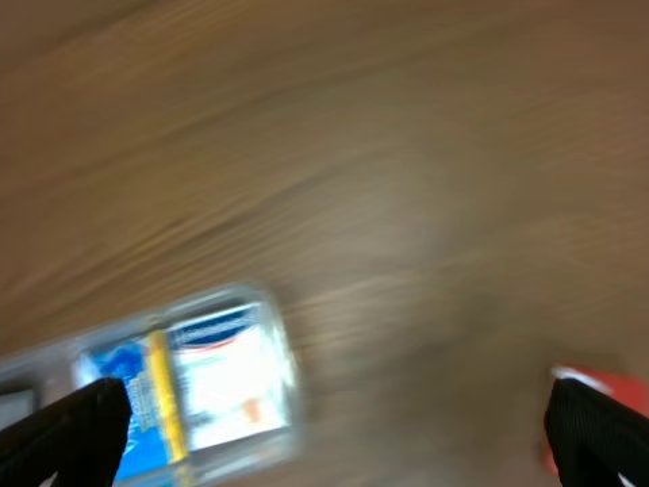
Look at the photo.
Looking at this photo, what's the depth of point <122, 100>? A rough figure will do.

Approximately 48 cm.

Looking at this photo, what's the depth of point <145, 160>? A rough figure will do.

Approximately 47 cm.

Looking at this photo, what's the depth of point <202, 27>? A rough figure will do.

Approximately 48 cm.

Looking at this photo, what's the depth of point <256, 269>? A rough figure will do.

Approximately 43 cm.

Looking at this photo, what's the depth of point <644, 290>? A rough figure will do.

Approximately 39 cm.

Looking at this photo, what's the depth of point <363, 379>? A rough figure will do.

Approximately 40 cm.

